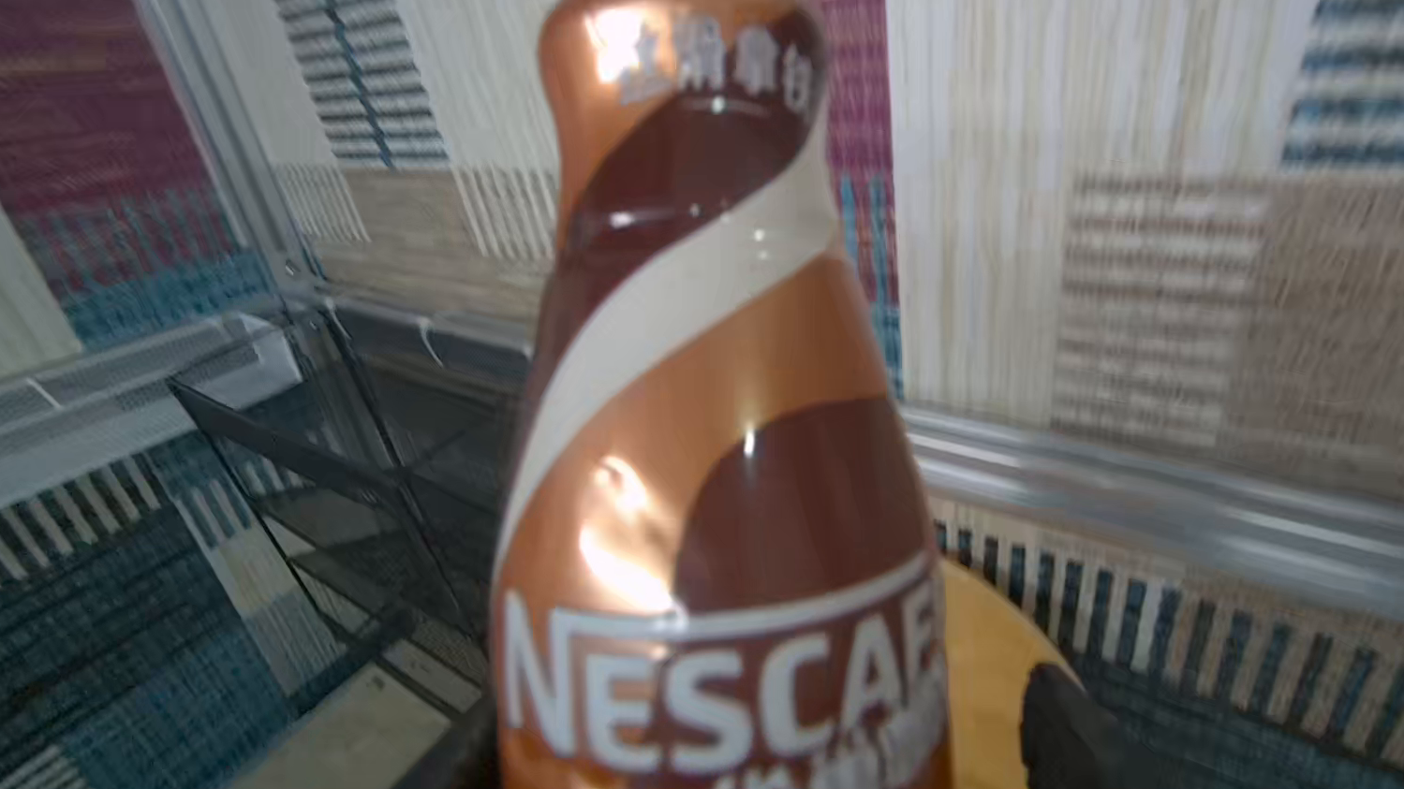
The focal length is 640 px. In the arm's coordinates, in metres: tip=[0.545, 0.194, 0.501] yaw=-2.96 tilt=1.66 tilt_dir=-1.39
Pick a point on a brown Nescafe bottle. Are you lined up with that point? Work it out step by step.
Brown Nescafe bottle: at (723, 383)
Going straight down, the gripper lands at: (778, 715)
Gap right in the picture ≈ -0.001 m
Gap up in the picture ≈ -0.009 m (measured parallel to the ground, though from here the point appears above the landing spot)
Picture right, in the arm's axes = (cos(yaw), sin(yaw)) = (cos(-2.96), sin(-2.96)) = (-0.984, -0.181)
Picture up, in the arm's axes = (-sin(yaw), cos(yaw)) = (0.181, -0.984)
Move = gap right × picture right + gap up × picture up = -0.001 × (-0.984, -0.181) + (-0.009) × (0.181, -0.984) = (-0.001, 0.009) m
Goal = tip + move = (0.545, 0.194) + (-0.001, 0.009) = (0.544, 0.203) m
Length of the move = √((-0.001)² + 0.009²) = 0.009 m
Lined up (within 0.02 m)? 0.009 < 0.02, so yes
